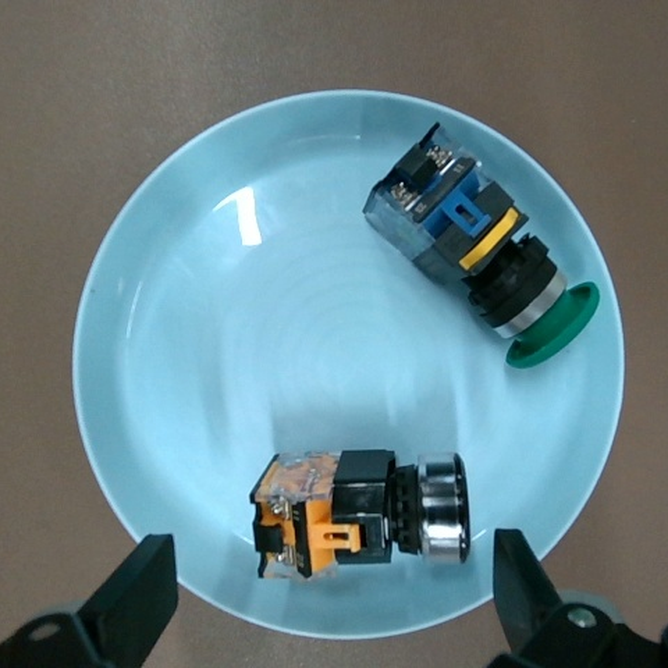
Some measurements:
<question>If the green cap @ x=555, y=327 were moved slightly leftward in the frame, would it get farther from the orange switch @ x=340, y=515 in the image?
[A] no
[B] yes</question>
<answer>[A]</answer>
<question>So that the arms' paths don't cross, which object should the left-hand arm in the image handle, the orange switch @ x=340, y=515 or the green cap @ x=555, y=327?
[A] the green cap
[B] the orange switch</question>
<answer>[B]</answer>
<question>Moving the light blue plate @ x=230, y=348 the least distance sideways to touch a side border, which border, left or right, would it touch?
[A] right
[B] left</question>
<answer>[B]</answer>
